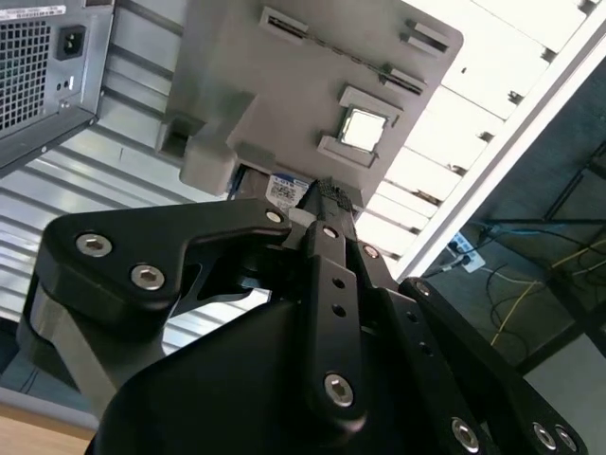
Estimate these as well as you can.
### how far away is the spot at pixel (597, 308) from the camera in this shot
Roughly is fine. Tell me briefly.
Looks like 1274 mm.

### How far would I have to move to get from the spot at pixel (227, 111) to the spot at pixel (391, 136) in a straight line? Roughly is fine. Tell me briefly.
Approximately 154 mm.

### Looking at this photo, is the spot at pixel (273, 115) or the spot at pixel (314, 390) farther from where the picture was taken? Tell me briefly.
The spot at pixel (273, 115).

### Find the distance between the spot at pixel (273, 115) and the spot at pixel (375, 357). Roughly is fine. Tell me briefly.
It's about 292 mm.

